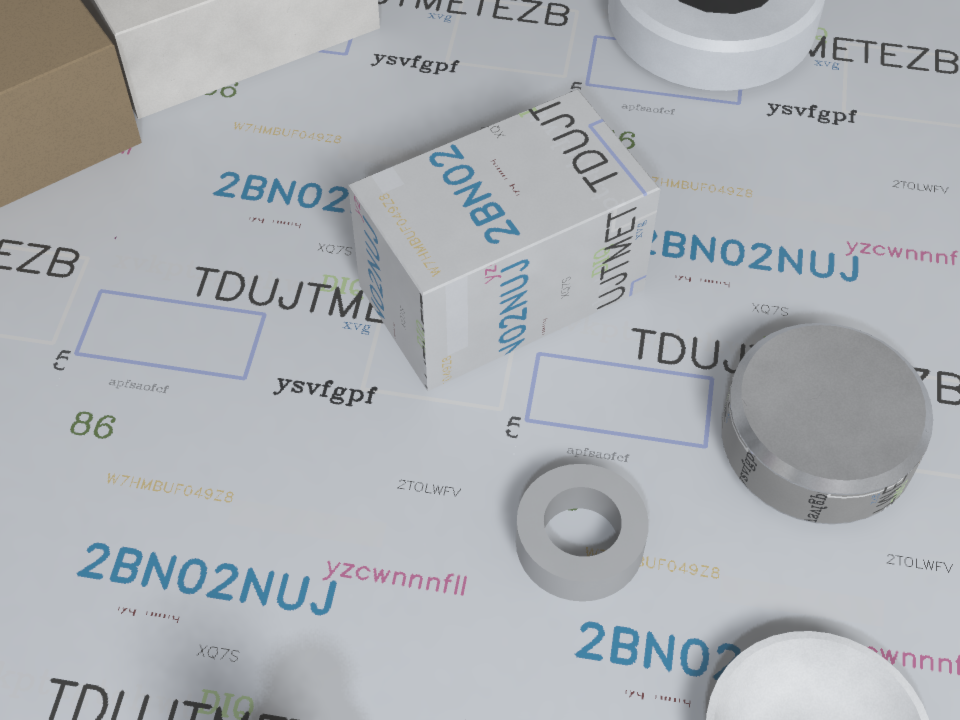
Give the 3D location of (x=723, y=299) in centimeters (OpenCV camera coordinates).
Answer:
(11.5, -2.8, 67.6)

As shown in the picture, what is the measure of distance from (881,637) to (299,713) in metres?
0.236

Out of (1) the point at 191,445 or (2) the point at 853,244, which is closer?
(1) the point at 191,445

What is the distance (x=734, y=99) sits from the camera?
74.7 cm

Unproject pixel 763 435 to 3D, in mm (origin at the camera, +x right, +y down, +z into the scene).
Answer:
(117, 31, 594)

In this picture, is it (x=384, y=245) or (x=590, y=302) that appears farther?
(x=590, y=302)

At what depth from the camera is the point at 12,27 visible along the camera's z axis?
67.8 centimetres

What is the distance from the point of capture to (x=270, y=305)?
0.673 m

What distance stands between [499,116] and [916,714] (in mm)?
361

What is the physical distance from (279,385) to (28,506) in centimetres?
12.0

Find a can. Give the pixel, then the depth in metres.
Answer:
(826, 423), 0.597 metres

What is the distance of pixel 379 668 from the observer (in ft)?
1.884

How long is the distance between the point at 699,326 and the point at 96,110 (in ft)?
1.009

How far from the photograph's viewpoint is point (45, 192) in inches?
28.00

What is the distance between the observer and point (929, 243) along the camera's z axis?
69.5 centimetres

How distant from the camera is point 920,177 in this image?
71.8cm

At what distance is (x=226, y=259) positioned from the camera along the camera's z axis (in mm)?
688

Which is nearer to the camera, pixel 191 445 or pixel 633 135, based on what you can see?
pixel 191 445
